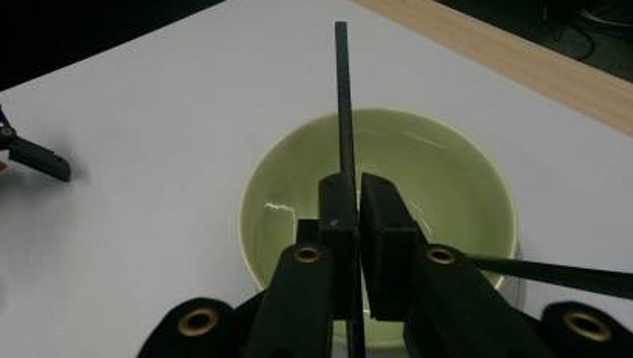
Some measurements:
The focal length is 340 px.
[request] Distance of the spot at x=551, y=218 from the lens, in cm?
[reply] Roughly 21.2 centimetres
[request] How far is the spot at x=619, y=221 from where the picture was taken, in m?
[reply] Roughly 0.207 metres
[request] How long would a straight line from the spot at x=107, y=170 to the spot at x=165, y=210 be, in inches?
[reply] Roughly 2.9 inches
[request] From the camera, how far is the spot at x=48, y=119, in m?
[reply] Roughly 0.323 metres
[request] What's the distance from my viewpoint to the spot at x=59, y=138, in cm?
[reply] Roughly 30.5 centimetres
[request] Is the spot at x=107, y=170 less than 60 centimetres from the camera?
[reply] Yes
